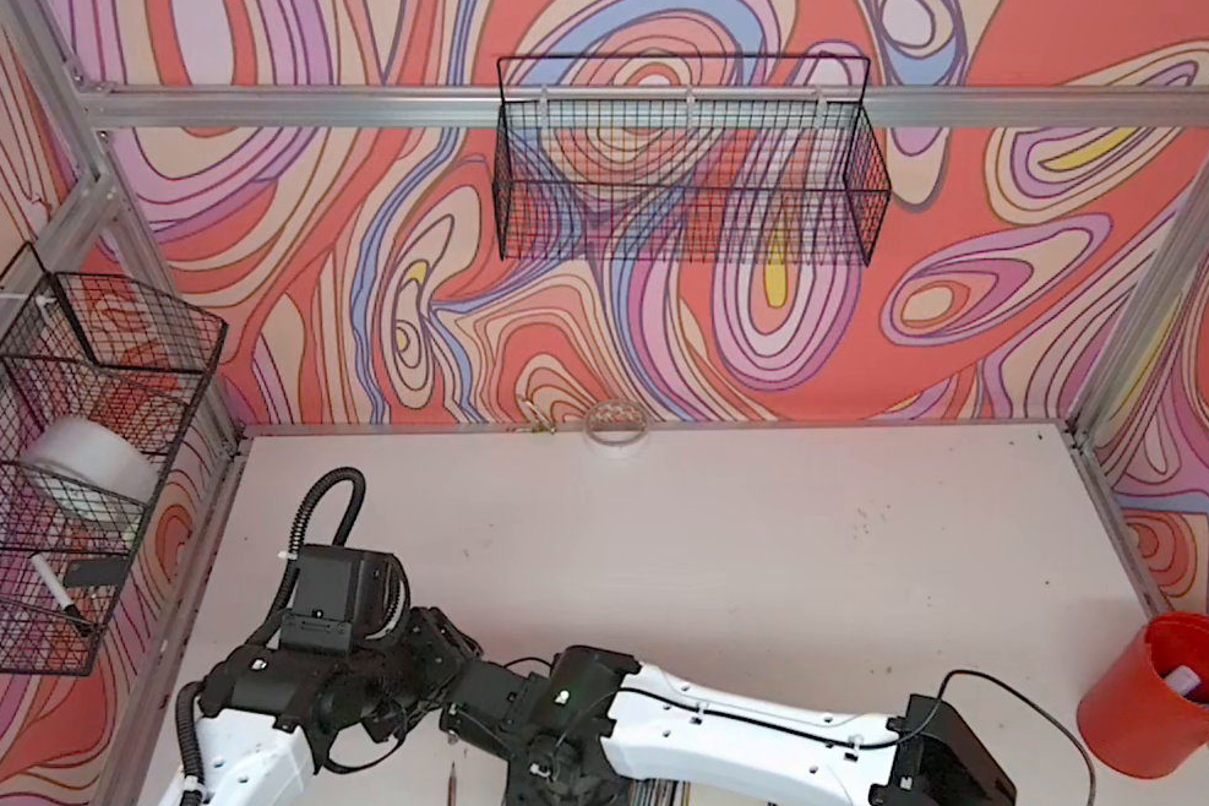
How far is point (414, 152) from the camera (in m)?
0.97
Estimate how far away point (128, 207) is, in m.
0.98
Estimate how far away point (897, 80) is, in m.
0.92
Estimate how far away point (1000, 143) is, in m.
0.97
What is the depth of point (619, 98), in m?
0.89
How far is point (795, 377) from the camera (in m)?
1.21
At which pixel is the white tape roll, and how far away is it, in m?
(94, 452), 0.752 m
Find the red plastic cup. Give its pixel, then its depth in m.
(1152, 709), 0.823 m
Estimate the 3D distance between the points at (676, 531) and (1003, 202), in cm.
53.5
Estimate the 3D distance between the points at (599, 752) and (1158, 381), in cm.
92.1
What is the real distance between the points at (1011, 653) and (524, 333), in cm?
69.8
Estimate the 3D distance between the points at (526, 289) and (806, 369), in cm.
38.7
